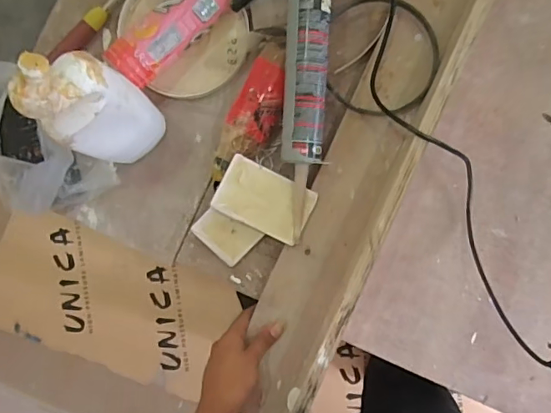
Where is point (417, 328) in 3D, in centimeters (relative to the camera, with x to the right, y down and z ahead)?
(19.5, 16.7, 66.0)

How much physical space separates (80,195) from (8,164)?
9.0 centimetres

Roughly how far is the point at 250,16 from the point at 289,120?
0.165 m

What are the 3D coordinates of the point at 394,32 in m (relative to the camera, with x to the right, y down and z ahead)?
(0.161, -0.234, 0.660)

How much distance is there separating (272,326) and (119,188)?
0.277 meters

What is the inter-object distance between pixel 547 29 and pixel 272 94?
1.299ft

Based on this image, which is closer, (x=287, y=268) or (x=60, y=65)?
(x=60, y=65)

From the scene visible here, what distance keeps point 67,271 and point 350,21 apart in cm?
114.9

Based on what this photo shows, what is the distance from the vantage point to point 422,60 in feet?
2.129

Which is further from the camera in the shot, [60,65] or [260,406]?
[260,406]

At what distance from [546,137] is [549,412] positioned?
1.256 feet

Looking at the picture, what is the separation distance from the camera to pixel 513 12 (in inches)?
26.30

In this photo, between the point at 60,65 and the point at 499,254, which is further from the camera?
the point at 499,254

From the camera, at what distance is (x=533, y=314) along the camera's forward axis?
653mm

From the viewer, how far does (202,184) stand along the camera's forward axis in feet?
2.246

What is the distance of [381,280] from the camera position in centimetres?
66.4

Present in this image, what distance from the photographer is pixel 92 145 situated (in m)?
0.555

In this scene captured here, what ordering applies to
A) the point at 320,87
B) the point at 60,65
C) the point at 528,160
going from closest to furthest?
the point at 60,65 → the point at 320,87 → the point at 528,160

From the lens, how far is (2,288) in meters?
1.459

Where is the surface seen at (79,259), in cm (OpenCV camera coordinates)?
(-56.8, 15.6, 146.5)

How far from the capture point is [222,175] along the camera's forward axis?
65.1cm

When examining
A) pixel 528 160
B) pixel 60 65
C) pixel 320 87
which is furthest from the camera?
pixel 528 160

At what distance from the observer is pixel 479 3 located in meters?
0.591
